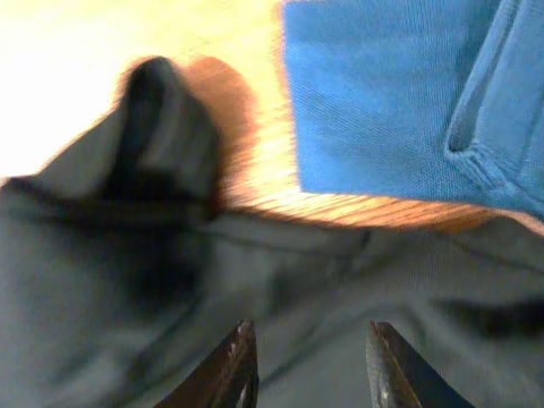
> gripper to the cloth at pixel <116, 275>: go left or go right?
Left.
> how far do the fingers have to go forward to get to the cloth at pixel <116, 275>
About 4.7 centimeters.
